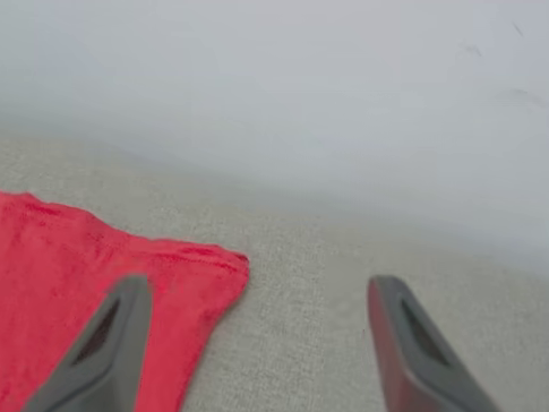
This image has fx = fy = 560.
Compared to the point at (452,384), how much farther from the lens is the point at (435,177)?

46.3 cm.

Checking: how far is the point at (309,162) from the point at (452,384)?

49.8 cm.

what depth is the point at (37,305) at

32.6 cm.

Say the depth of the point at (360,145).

54.7 cm.

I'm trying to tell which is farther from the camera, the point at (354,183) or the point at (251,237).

The point at (354,183).

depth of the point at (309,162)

57.3 cm.

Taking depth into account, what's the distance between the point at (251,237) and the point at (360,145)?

19.2 cm.

